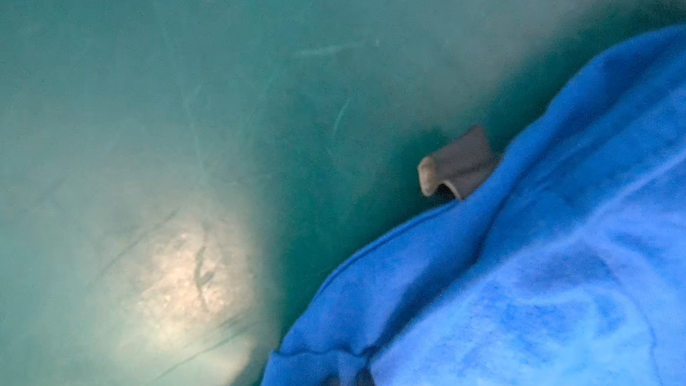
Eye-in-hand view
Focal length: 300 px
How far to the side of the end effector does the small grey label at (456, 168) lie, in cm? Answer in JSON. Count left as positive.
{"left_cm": -3}
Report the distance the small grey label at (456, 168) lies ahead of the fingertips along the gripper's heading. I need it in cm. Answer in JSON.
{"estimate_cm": 1}
